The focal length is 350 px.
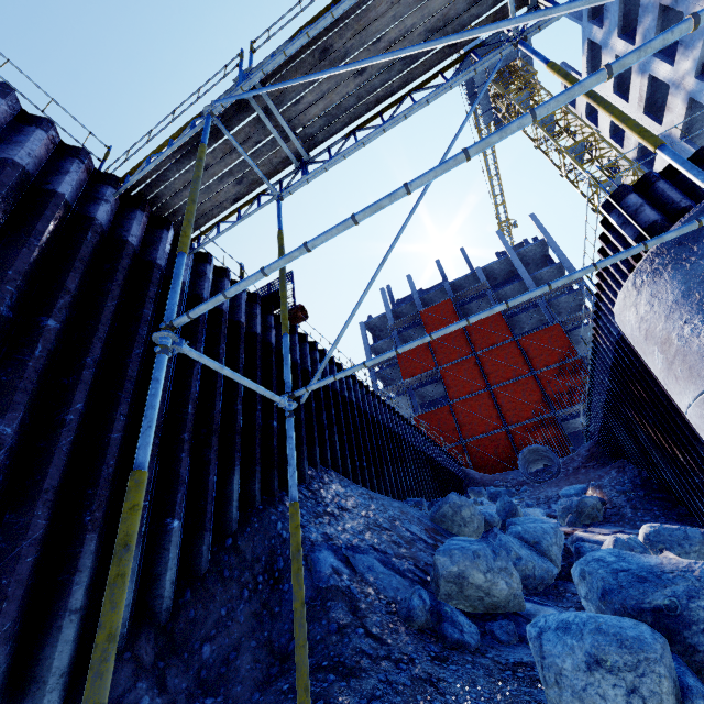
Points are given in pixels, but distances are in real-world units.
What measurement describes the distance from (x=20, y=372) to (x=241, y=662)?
3741mm

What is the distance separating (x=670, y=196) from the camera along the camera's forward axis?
6938 mm

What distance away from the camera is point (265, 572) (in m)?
4.69

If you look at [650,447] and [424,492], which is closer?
[650,447]

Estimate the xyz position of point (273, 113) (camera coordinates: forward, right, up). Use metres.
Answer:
(5.54, -1.24, 3.75)

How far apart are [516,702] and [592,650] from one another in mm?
877

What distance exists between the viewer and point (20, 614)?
9.82 ft

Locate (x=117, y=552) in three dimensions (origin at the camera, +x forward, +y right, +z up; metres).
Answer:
(1.79, -1.20, -1.02)

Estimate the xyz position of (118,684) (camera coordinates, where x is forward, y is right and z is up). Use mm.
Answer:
(3193, -2121, -3019)

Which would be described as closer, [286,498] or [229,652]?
[229,652]

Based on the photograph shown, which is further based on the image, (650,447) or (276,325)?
(650,447)

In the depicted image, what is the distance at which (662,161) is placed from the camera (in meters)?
26.3

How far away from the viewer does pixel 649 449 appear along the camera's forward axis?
1183cm

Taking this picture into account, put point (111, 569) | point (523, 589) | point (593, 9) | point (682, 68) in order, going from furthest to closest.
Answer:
1. point (593, 9)
2. point (682, 68)
3. point (523, 589)
4. point (111, 569)

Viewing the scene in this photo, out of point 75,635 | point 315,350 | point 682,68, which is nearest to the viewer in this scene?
point 75,635

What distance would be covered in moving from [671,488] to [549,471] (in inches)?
367

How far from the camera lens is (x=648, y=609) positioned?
2.97 meters

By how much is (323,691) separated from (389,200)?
3899mm

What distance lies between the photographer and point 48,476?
3490 mm

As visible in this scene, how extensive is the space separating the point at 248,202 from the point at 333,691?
6899mm

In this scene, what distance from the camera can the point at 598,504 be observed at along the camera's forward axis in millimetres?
11398

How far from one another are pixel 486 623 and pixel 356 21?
314 inches

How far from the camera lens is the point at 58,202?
477 centimetres
